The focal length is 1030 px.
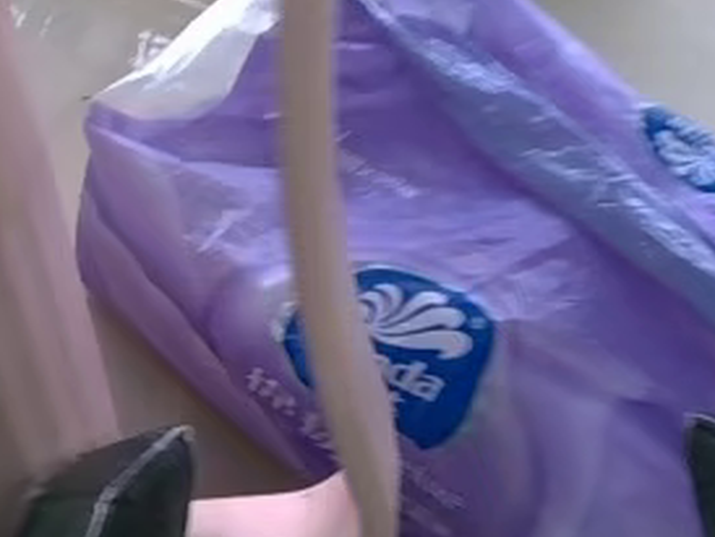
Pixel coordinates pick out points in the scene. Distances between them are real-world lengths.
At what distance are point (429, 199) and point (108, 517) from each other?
0.283 feet

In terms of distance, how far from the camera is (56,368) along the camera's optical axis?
86 millimetres

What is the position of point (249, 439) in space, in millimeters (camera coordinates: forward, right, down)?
(155, -16, 26)

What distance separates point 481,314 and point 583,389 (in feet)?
0.052

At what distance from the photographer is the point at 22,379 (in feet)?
0.266

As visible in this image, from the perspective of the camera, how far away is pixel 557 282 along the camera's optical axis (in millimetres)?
135

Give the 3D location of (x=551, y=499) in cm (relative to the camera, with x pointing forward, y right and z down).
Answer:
(12.8, 2.4, 2.9)

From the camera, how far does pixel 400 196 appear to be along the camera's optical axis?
0.152 m

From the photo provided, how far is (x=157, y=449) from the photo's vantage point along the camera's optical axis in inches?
3.53

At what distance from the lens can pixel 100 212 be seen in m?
0.153

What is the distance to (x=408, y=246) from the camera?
5.61 inches

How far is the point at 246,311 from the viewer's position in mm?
137

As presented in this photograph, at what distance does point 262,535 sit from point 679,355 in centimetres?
5.8

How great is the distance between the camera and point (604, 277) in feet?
0.448

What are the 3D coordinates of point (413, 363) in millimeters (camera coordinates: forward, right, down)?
(131, 7, 12)

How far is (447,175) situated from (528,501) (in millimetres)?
51
